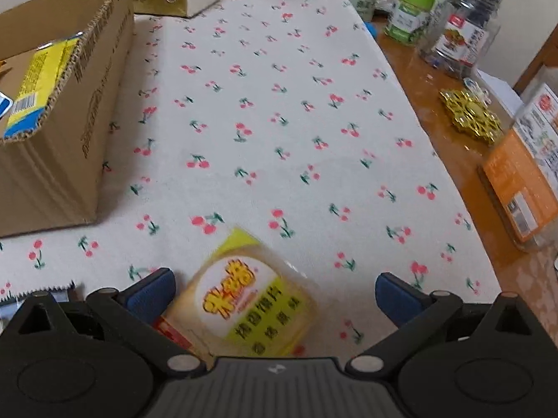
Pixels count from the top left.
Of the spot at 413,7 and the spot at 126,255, the spot at 413,7 is higher.
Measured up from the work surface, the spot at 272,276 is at 1.9 cm.
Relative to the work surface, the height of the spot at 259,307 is 2.0 cm.
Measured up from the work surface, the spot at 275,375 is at 9.3 cm.
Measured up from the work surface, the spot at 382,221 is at 0.0 cm.
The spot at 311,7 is 2.3 cm above the work surface.
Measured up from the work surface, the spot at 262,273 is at 2.0 cm.
